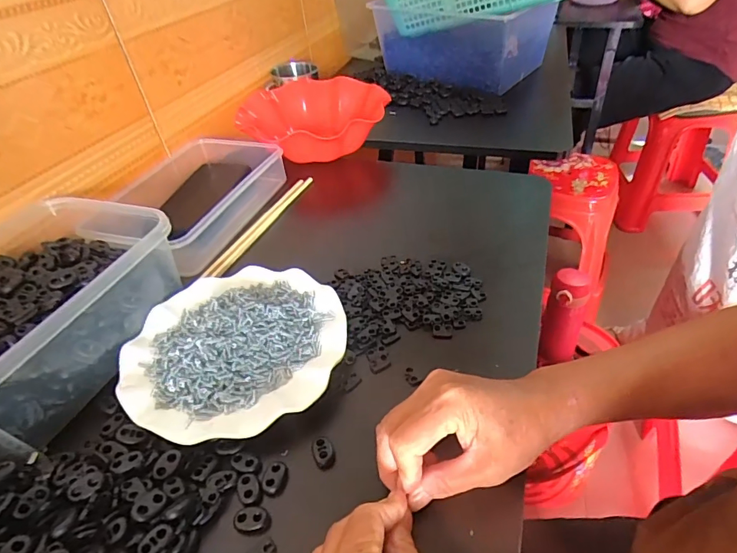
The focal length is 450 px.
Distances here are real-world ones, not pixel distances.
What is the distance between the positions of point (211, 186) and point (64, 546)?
0.558 meters

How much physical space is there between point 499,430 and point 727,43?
5.356ft

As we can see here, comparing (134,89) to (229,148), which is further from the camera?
(229,148)

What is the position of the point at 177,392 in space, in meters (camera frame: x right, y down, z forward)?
(-0.148, 0.091, 0.373)

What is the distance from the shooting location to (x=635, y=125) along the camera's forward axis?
5.727 feet

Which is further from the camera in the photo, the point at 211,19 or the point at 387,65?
the point at 387,65

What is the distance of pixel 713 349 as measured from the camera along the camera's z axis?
1.030 ft

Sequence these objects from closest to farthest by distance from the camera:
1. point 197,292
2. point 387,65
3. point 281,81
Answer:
point 197,292 → point 281,81 → point 387,65

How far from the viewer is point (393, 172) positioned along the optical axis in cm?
66.8

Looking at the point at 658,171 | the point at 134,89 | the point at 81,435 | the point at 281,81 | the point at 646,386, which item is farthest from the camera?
the point at 658,171

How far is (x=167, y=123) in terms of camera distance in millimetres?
649

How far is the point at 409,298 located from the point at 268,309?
0.435 ft

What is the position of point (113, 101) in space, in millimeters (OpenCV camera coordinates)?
(-297, -206, 565)

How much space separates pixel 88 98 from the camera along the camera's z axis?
538mm

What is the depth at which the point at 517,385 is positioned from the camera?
0.994 ft

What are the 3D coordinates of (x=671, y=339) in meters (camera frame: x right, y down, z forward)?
(0.232, 0.048, 0.327)

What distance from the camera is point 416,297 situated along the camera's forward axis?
0.443 m

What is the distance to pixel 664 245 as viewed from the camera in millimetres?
1635

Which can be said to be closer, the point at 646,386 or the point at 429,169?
the point at 646,386

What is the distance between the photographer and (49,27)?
0.492 meters

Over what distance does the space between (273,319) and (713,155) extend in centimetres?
211.5

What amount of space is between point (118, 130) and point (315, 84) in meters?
0.339

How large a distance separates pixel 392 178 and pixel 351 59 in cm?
56.7
